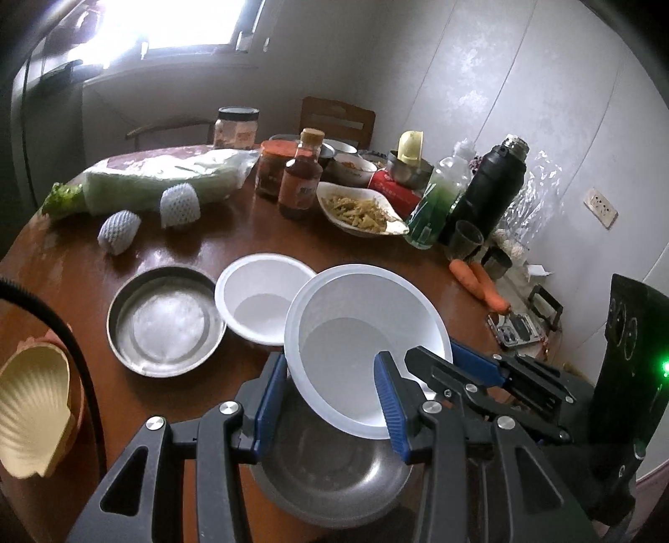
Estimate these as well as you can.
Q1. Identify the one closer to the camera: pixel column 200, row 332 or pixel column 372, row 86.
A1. It looks like pixel column 200, row 332 is nearer.

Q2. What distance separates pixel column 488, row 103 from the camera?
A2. Depth: 630 mm.

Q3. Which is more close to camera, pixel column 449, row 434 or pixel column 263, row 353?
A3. Closer: pixel column 449, row 434

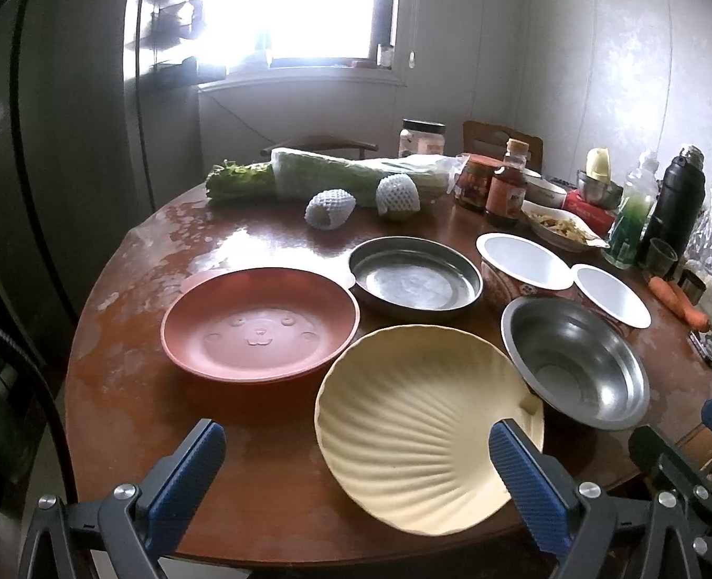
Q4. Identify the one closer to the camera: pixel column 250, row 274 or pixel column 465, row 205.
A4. It looks like pixel column 250, row 274 is nearer.

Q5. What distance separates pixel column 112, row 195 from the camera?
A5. Depth: 710 mm.

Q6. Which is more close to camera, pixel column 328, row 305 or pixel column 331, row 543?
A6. Closer: pixel column 331, row 543

